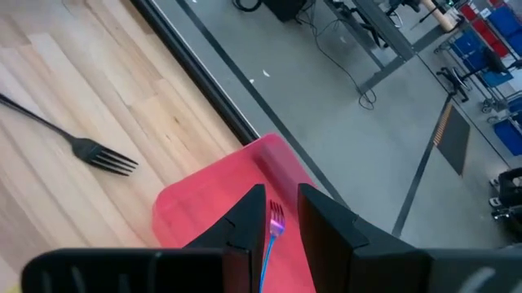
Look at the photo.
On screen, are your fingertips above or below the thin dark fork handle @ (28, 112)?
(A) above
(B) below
B
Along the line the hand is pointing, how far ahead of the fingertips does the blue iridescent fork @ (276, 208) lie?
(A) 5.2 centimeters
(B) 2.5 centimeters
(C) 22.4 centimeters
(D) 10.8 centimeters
C
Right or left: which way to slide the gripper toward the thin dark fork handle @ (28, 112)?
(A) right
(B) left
B
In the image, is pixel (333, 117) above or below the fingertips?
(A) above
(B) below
A
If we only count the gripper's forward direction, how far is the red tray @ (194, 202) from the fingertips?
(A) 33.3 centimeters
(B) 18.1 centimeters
B
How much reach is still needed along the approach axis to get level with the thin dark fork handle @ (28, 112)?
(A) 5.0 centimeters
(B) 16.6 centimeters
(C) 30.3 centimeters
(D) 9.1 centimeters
B
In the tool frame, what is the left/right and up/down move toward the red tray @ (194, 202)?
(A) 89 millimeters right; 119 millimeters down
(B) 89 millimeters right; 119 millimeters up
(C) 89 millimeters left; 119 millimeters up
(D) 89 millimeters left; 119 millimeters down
D
